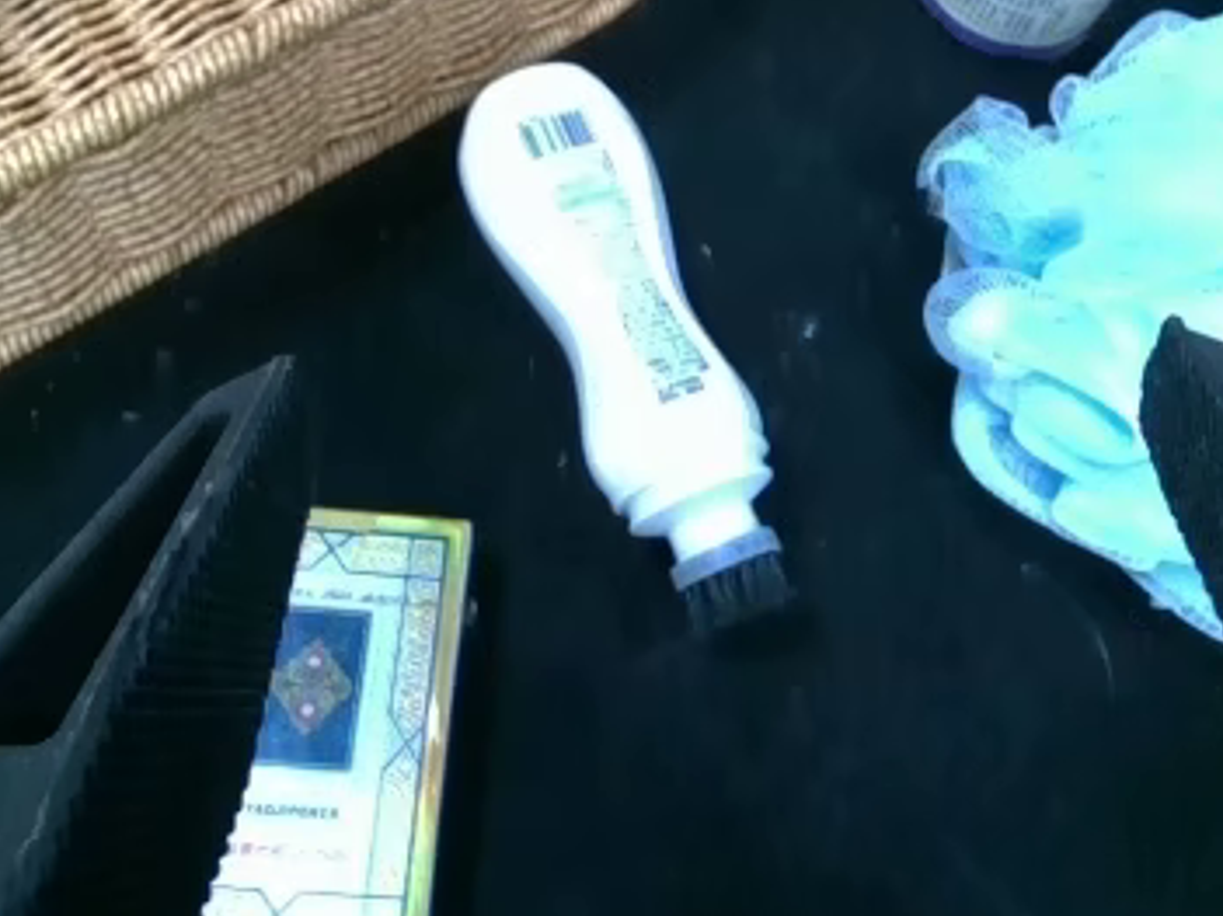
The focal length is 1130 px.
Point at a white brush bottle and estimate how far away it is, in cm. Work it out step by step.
Pixel: (555, 158)
Edges: (511, 74), (755, 610)
Size in the image = sqrt((755 - 511)^2 + (610 - 74)^2) = 589 px
Real size ≈ 14.7 cm
Depth = focal length * real size / size in the image = 1130 * 14.7 / 589 = 28.2 cm
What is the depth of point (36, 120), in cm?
29.4
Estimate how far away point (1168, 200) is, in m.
0.23
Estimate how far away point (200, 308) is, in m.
0.29
